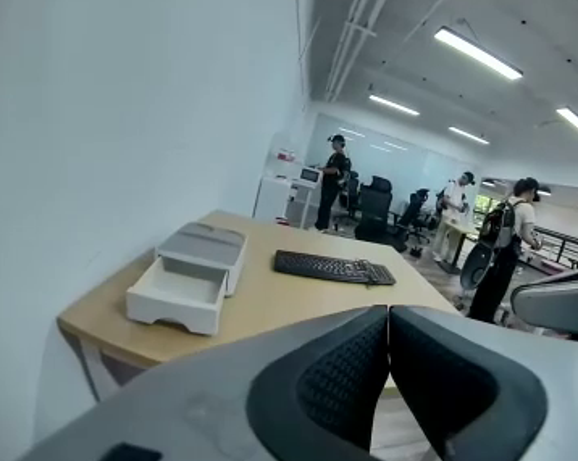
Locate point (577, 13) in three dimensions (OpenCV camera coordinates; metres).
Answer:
(2.755, -2.251, 0.660)

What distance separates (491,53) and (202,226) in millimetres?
2937

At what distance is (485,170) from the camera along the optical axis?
4.193m

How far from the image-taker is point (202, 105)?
2.631 ft

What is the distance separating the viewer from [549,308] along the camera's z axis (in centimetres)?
9.1

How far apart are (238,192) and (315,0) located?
5.983ft

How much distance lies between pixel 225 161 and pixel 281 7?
899 millimetres

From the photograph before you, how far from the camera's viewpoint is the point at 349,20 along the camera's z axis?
6.316ft

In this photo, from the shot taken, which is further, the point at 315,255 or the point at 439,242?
the point at 439,242

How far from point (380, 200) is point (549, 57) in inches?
129.64

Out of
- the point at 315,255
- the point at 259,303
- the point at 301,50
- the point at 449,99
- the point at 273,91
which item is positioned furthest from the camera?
the point at 449,99

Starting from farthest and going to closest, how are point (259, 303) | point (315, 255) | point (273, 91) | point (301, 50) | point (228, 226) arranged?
point (301, 50) → point (273, 91) → point (228, 226) → point (315, 255) → point (259, 303)

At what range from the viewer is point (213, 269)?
2.038 ft

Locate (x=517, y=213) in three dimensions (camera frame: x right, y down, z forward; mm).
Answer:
(1823, -70, 1403)

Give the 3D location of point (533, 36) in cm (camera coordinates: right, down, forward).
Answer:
(284.7, -244.1, 136.4)

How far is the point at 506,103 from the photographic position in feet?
10.464

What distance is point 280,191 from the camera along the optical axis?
239.2cm

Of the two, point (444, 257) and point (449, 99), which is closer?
point (444, 257)

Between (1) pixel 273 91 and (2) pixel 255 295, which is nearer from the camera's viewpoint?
(2) pixel 255 295

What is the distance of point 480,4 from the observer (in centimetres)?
146.3

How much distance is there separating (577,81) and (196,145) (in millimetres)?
4805

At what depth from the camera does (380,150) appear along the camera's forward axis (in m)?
4.752

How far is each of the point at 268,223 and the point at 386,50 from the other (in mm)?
4416
